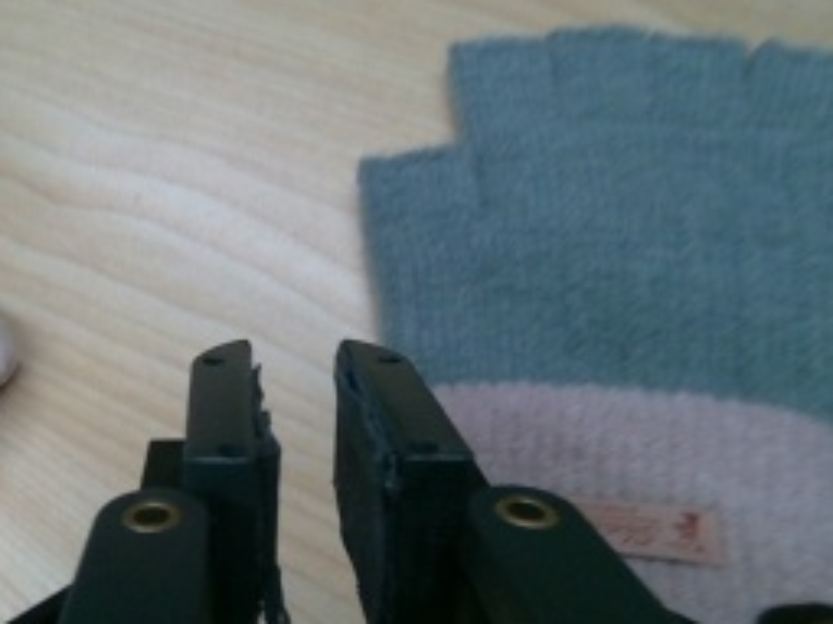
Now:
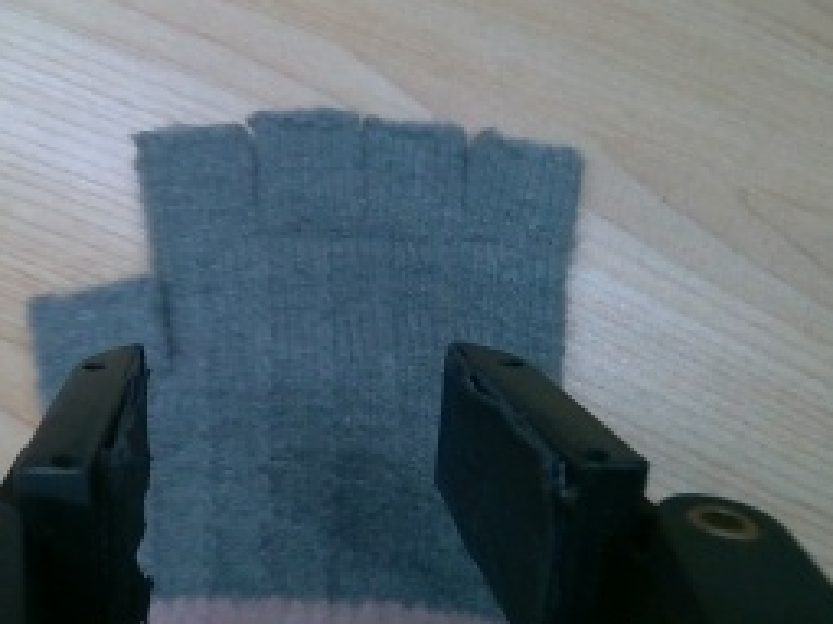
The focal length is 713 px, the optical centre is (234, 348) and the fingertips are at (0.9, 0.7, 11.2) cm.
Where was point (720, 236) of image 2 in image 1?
out of view
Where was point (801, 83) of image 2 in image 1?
out of view
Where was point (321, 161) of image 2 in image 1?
[614, 65]
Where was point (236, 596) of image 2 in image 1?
[555, 381]
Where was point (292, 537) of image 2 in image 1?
[605, 339]
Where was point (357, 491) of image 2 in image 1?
[664, 307]
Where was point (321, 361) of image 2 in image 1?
[624, 208]
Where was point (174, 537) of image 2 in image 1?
[494, 339]
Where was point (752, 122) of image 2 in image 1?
out of view
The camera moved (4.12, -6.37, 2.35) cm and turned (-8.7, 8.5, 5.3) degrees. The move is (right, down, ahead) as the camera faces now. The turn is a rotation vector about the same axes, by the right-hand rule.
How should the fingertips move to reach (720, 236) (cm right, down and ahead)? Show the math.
Match in image 1: out of view, so can't triangulate
Depth ≈ 15.2 cm
Right of the camera = (x - centre x) · depth / focal length = (720 - 234) · 15.2 / 713 = 10.4 cm
Down from the camera = (y - centre y) · depth / focal length = (236 - 348) · 15.2 / 713 = -2.4 cm
From the fingertips = (right, down, depth) - fingertips = (10.4, -2.4, 15.2) - (0.9, 0.7, 11.2) = (9.5, -3.1, 4.0) cm
Would the fingertips close on that exact spot? no
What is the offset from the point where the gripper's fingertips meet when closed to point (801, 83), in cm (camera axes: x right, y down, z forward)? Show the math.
Match in image 1: out of view, so can't triangulate
Depth ≈ 15.7 cm
Right of the camera ≈ 12.7 cm
Down from the camera ≈ -5.9 cm
From the fingertips = (right, down, depth) - fingertips = (12.7, -5.9, 15.7) - (0.9, 0.7, 11.2) = (11.8, -6.6, 4.5) cm
Would the fingertips close on that exact spot? no
